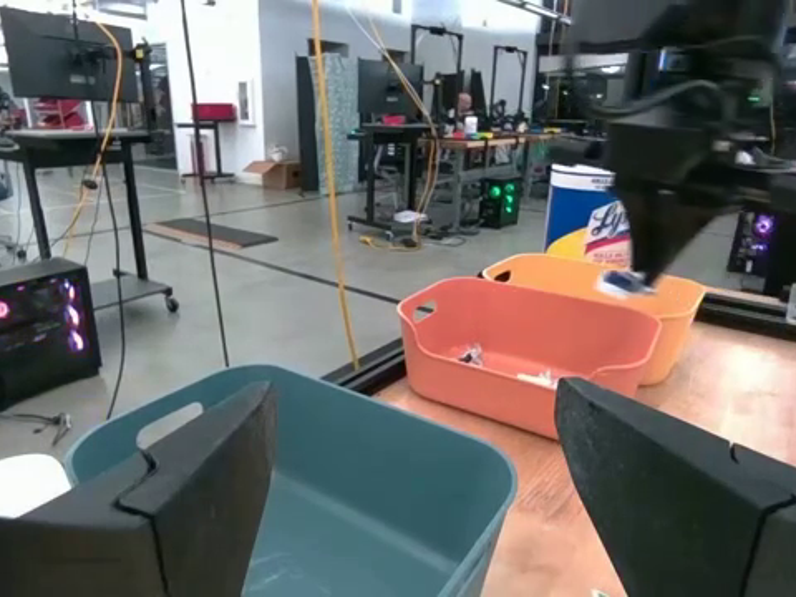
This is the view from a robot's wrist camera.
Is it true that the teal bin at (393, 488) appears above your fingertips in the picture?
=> No
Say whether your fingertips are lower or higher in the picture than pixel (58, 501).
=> Higher
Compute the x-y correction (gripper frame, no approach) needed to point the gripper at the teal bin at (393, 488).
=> Right: 0.3 in, then down: 6.0 in
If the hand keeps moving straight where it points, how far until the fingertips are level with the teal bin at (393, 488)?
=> Approximately 6.3 in
